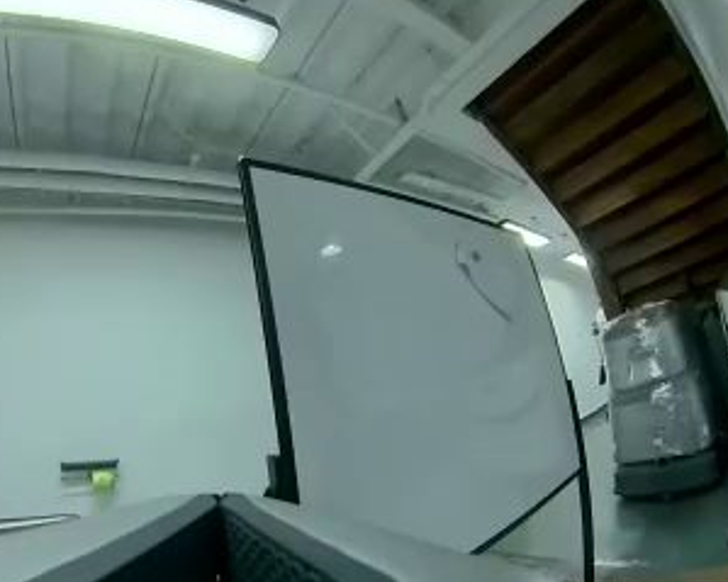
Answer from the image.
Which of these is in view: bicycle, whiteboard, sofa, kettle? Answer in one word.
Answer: Whiteboard
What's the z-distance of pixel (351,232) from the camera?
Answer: 0.83m
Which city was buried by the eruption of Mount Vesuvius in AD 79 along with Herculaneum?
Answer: Pompeii was buried along with Herculaneum in that eruption.
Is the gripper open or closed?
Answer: I can't tell for sure, because the gripper's fingers aren't clearly shown in this view.
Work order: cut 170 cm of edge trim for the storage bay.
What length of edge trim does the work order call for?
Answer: The work order calls for 170 cm of edge trim.
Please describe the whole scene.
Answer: This is an indoor room with pale walls, a white beamed ceiling and bright overhead lights, seen through a wide, tilted lens. A large dark-framed panel with a glossy pale surface stands in the middle. On the right, a wrapped stack sits below a brown slatted structure.
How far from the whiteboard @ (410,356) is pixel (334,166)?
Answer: 2.15m
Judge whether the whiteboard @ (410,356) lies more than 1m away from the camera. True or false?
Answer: False
